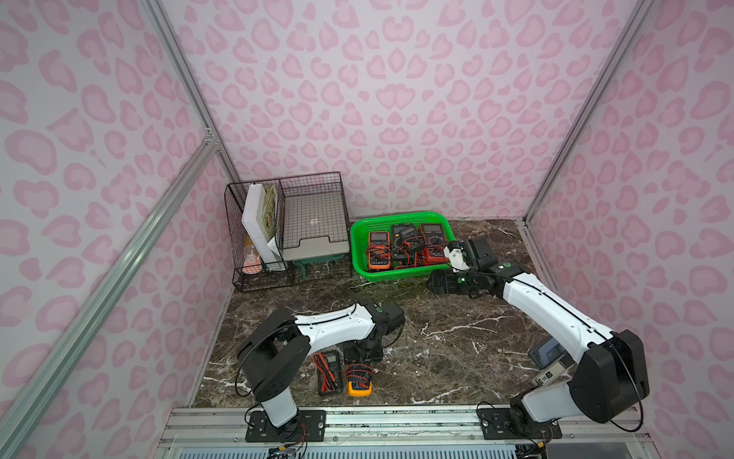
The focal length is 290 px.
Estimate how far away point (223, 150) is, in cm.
98.3
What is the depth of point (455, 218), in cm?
126.9
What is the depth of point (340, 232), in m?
0.912
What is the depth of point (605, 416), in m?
0.424
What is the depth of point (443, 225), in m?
1.092
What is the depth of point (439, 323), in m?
0.935
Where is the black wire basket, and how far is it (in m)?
(270, 222), 0.976 m
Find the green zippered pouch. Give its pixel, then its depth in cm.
(315, 225), 93.4 cm
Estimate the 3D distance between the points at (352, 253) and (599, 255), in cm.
78.9
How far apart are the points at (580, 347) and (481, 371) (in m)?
0.445
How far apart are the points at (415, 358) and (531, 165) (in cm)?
81.9
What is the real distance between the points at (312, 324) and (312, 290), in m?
0.528
